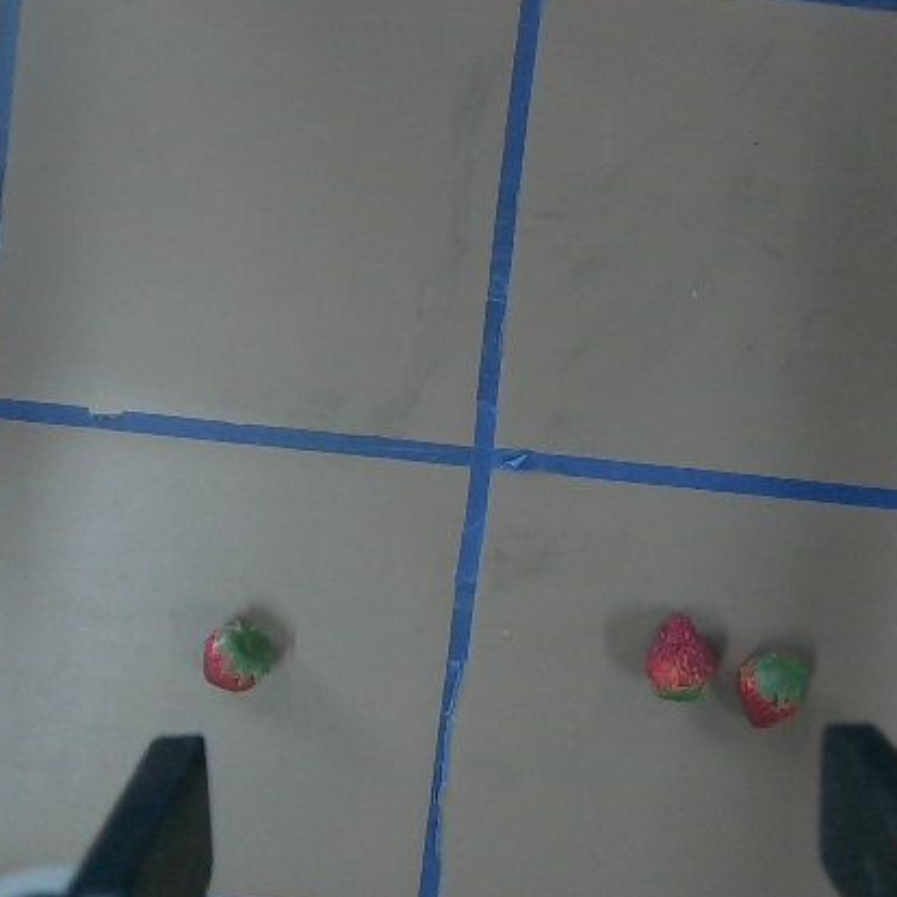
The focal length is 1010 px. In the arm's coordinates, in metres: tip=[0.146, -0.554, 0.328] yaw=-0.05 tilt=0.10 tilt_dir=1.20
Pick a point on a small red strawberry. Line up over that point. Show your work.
Small red strawberry: at (239, 653)
Where the gripper would land: (443, 506)
Gap right in the picture: about -0.097 m
Gap up in the picture: about -0.064 m
Picture right, in the arm's axes = (cos(yaw), sin(yaw)) = (cos(-0.05), sin(-0.05)) = (0.999, -0.050)
Picture up, in the arm's axes = (-sin(yaw), cos(yaw)) = (0.050, 0.999)
Move = gap right * picture right + gap up * picture up = -0.097 * (0.999, -0.050) + (-0.064) * (0.050, 0.999) = (-0.100, -0.059) m
Target = tip + move = (0.146, -0.554) + (-0.100, -0.059) = (0.046, -0.613) m
Length of the move = sqrt((-0.100)^2 + (-0.059)^2) = 0.116 m
Lined up before the move (within 0.02 m)? 0.116 >= 0.02, so no
